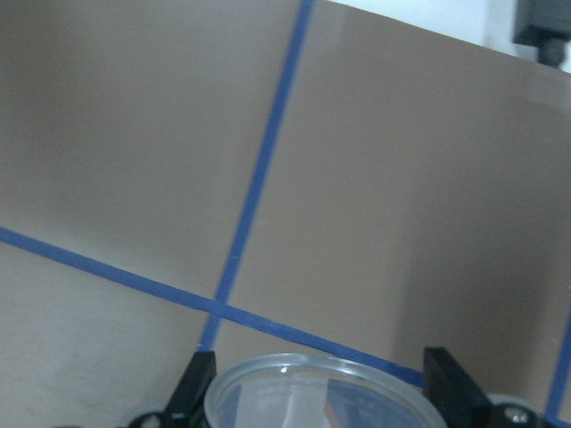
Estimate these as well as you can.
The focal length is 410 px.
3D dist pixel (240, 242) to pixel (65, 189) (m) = 0.134
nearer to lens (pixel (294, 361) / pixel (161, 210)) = pixel (294, 361)
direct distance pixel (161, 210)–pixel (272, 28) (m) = 0.157
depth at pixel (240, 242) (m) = 0.296
